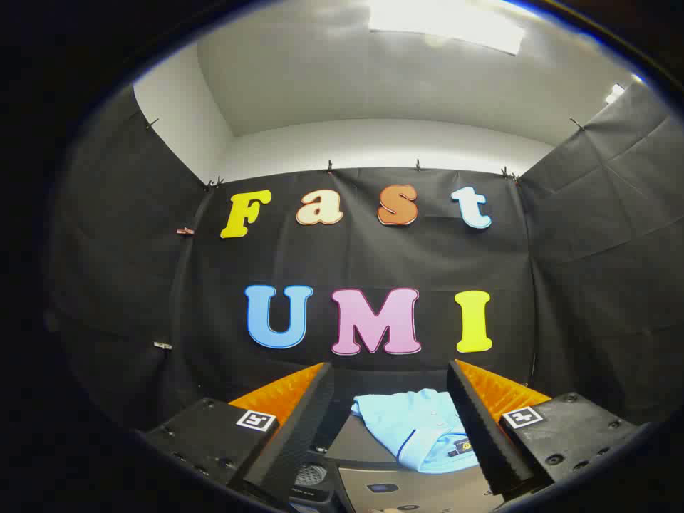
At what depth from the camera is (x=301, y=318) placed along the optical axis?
946 millimetres

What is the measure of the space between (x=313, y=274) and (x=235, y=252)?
1.551 feet

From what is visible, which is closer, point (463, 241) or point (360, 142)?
point (463, 241)

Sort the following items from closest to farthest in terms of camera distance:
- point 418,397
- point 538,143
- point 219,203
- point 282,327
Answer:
point 418,397
point 282,327
point 219,203
point 538,143

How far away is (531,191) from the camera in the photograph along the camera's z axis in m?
0.878

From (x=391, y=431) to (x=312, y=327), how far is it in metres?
0.647

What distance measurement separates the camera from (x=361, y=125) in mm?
2158

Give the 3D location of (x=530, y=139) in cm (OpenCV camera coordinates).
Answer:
(227.7, -182.8, 189.0)

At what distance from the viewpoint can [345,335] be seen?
884mm

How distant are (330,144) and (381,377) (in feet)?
7.180

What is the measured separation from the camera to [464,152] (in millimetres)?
1848

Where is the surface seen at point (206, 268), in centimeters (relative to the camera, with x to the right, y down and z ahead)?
(-76.3, 6.7, 114.0)

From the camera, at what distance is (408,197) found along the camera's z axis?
112.5 cm

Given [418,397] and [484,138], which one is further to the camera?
[484,138]

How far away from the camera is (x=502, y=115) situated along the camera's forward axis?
1699 millimetres

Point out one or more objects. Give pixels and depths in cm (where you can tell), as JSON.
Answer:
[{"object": "dark bench", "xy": [364, 445]}, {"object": "booth wall", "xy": [385, 263], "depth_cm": 99.3}]

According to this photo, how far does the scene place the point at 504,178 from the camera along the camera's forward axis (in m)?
1.094

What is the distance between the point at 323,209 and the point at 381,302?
613 millimetres
